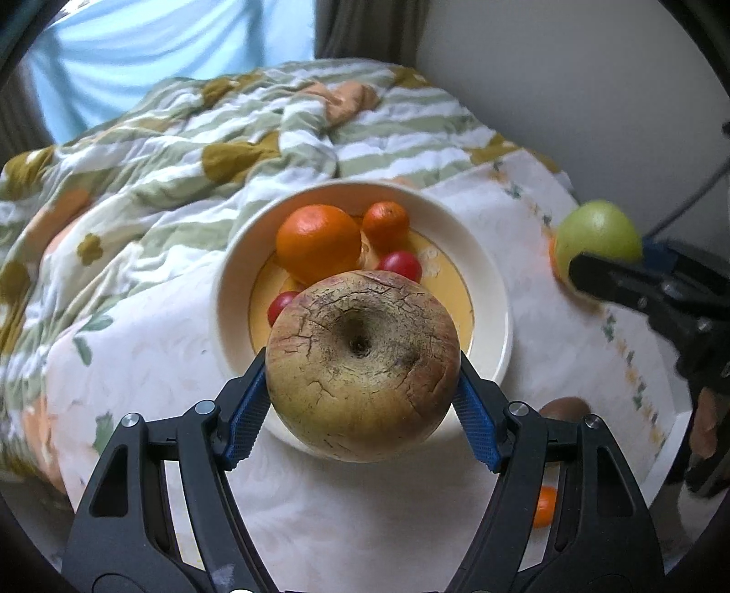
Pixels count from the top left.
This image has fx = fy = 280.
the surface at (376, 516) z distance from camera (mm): 133
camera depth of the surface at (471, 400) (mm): 82
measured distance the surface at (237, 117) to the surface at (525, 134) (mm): 885
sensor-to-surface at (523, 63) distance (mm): 581
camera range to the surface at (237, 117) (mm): 613
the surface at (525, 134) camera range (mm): 731
